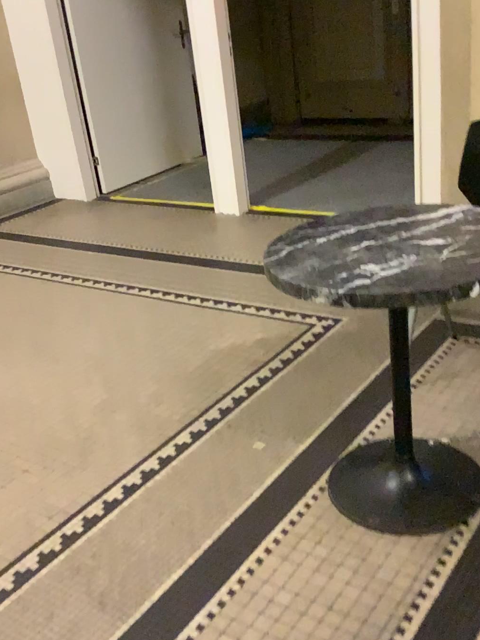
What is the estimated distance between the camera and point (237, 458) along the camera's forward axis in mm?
2313

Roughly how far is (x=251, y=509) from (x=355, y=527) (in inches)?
11.8

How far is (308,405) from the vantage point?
2.54m

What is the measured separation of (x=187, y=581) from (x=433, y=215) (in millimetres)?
1090

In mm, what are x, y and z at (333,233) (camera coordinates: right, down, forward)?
(233, -214, 1875)

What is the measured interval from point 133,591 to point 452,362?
4.64 ft

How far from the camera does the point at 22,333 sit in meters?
3.41

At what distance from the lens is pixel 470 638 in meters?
1.59

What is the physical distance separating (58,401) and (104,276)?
4.24 feet

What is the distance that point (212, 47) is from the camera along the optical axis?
14.9 feet

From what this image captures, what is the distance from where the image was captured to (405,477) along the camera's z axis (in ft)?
6.85

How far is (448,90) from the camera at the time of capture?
2.98m

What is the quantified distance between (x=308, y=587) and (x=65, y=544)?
679 mm

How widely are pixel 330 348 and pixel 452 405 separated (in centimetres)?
60

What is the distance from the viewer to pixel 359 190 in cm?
482

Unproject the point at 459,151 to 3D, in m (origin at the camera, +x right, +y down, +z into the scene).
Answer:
(0.88, -0.68, 3.03)

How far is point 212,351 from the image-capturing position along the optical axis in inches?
118

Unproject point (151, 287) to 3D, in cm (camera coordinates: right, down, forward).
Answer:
(-43, -16, 373)
